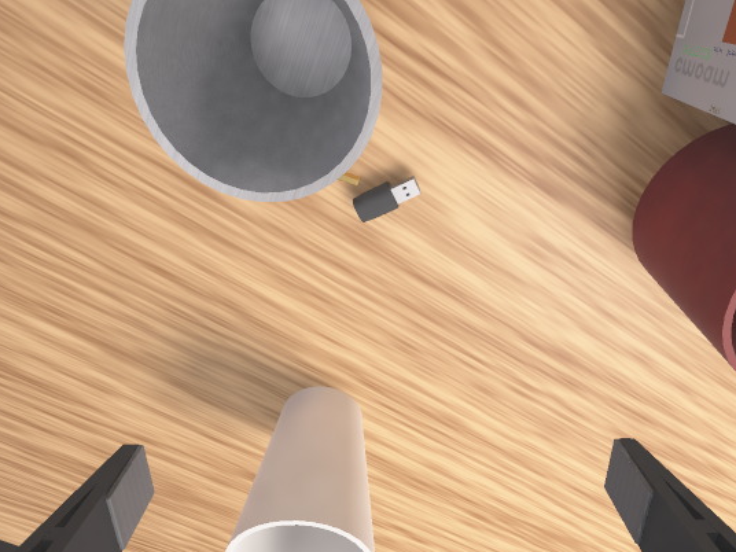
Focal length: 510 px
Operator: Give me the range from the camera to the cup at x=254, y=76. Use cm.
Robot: 21.4 cm
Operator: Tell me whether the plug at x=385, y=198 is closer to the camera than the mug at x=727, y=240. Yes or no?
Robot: no
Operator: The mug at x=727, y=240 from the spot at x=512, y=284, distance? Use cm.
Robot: 10.4 cm
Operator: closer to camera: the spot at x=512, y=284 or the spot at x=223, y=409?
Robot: the spot at x=512, y=284
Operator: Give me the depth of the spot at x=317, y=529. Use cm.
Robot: 28.7 cm
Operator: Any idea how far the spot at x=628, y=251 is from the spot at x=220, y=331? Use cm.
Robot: 22.6 cm
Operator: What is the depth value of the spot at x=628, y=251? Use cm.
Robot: 26.2 cm
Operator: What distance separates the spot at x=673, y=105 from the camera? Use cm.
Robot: 22.6 cm
